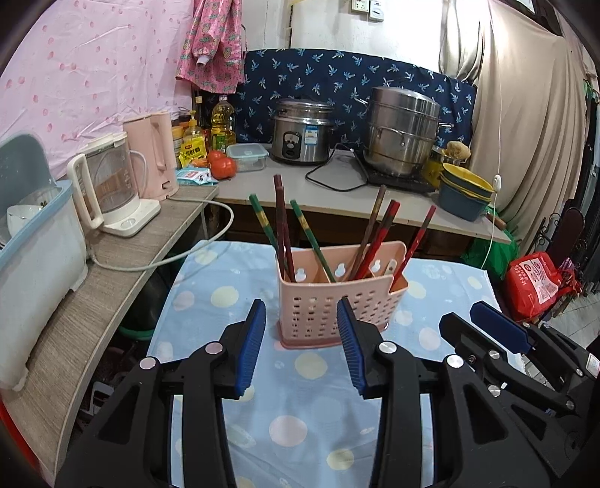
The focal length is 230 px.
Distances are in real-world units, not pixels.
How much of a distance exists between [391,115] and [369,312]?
25.79 inches

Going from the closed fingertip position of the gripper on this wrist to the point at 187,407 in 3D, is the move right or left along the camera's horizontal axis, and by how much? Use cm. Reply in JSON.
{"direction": "left", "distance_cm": 3.2}

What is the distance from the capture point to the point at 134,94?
532 mm

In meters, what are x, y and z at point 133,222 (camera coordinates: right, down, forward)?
(-0.371, -0.047, 0.413)

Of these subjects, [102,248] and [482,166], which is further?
[482,166]

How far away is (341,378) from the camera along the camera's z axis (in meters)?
0.289

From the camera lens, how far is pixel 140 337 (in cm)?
44.8

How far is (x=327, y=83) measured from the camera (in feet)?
2.875

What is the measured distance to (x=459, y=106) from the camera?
77.2cm

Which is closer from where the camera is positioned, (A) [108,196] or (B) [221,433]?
(B) [221,433]

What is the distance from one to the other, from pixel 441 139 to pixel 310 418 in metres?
1.185

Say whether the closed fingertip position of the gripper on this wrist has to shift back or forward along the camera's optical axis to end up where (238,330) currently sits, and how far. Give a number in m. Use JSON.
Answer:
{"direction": "back", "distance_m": 0.039}

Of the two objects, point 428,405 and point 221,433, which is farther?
point 428,405

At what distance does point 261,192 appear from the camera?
67.0cm

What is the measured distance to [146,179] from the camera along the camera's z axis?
0.488 metres

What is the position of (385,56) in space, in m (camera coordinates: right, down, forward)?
(0.436, -0.956, 0.828)

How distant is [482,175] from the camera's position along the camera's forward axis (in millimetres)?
851

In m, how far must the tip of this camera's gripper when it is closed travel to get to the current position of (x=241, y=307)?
0.283

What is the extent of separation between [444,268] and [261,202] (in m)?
0.521

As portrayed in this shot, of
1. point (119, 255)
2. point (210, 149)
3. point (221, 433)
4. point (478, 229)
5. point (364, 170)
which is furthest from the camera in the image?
point (210, 149)

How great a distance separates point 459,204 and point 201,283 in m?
0.805

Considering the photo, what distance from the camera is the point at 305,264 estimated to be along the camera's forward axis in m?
0.306

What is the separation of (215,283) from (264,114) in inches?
37.23

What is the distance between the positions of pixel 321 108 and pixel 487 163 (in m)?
0.855

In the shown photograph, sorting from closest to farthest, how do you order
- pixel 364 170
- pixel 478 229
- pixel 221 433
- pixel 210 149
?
1. pixel 221 433
2. pixel 478 229
3. pixel 364 170
4. pixel 210 149

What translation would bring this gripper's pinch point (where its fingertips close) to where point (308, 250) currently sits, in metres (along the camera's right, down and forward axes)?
(0.011, -0.026, 0.165)

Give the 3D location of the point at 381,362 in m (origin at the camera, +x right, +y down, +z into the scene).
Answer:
(0.029, 0.042, 0.071)
